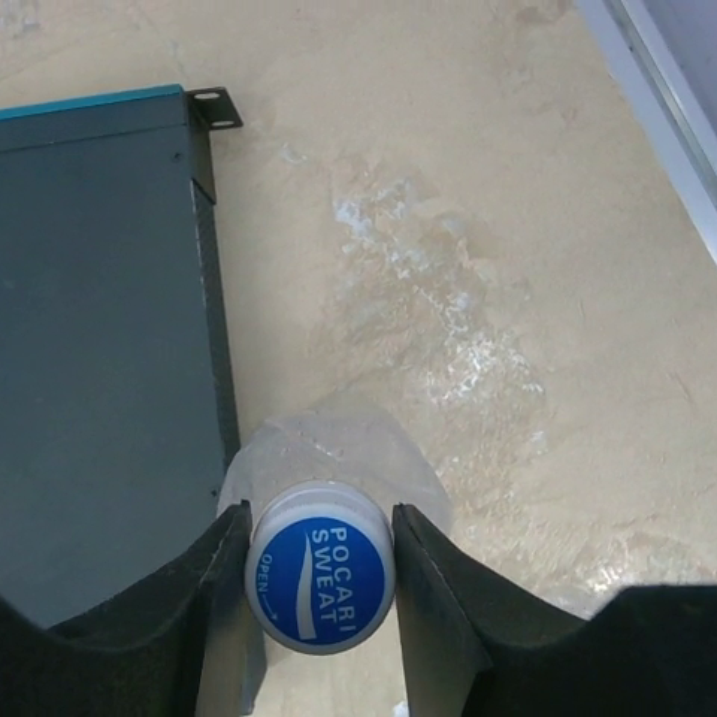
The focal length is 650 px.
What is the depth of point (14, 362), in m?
0.298
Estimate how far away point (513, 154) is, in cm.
33.5
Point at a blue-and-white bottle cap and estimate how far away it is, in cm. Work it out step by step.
Location: (320, 578)
Edges: (320, 481), (320, 653)
Apparent size = 653 − 481 = 172 px
Real size ≈ 3.2 cm
Distance from the camera = focal length × real size ÷ apparent size = 650 × 3.2 ÷ 172 = 12.1 cm
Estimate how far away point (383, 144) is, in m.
0.338
